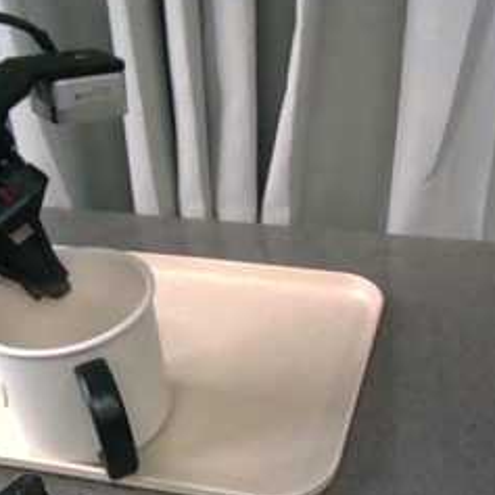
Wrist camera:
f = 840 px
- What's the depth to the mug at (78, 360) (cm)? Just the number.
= 40.4
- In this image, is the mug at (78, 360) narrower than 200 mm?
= Yes
